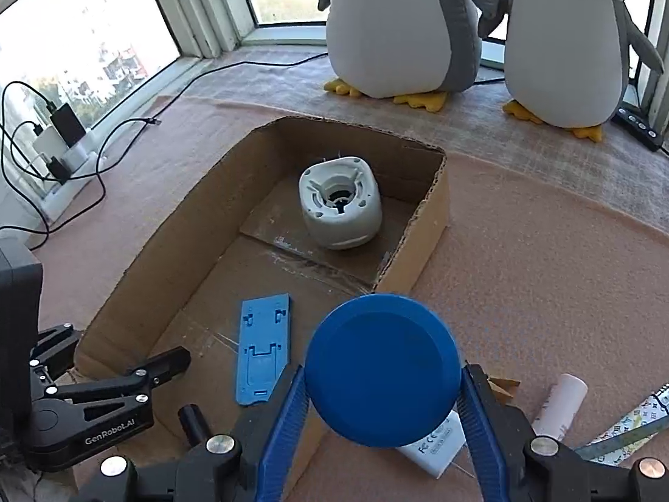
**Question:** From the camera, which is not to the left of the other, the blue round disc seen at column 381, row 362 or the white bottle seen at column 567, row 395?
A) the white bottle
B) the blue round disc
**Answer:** A) the white bottle

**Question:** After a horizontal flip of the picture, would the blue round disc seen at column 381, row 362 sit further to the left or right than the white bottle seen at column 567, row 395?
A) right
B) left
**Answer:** A) right

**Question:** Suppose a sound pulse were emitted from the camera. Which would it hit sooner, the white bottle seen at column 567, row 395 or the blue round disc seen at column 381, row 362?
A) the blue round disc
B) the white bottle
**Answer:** A) the blue round disc

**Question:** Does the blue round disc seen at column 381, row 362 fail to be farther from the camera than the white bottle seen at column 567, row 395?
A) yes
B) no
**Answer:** A) yes

